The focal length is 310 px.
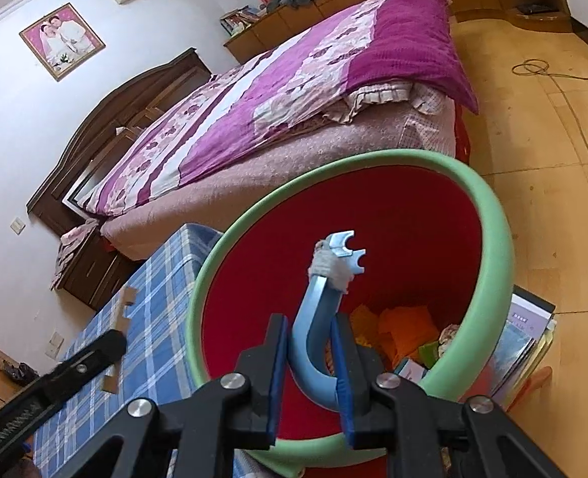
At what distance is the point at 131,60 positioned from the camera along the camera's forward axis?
7.008ft

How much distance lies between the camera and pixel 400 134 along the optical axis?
506 millimetres

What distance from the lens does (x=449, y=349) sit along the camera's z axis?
109mm

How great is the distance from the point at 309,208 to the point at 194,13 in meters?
3.57

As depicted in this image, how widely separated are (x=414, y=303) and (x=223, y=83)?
2.26 meters

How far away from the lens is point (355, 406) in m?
0.07

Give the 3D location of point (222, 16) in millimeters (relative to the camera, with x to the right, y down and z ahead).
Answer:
(-865, -2615, 2892)

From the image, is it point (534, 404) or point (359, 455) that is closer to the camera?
point (359, 455)

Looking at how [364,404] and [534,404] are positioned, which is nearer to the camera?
[364,404]

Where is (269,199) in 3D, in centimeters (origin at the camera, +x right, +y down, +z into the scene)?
(-2.4, -3.9, 29.9)

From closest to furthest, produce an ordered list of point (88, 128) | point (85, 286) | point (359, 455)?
point (359, 455) < point (85, 286) < point (88, 128)

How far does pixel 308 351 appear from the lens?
4.30 inches

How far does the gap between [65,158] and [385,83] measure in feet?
7.17

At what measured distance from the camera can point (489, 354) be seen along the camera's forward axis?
10.6 cm

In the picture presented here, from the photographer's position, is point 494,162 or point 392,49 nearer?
point 392,49

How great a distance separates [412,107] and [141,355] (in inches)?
22.36

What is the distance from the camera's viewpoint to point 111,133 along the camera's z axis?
198.9cm

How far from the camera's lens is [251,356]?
0.314 feet

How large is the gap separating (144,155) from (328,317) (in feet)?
6.68

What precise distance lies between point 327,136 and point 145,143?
5.873 feet

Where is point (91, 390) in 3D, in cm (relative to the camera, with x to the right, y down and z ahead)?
(-30.3, 22.1, 34.7)

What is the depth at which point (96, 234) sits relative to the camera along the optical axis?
1.63 metres

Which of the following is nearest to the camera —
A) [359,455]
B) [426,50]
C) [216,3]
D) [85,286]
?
[359,455]
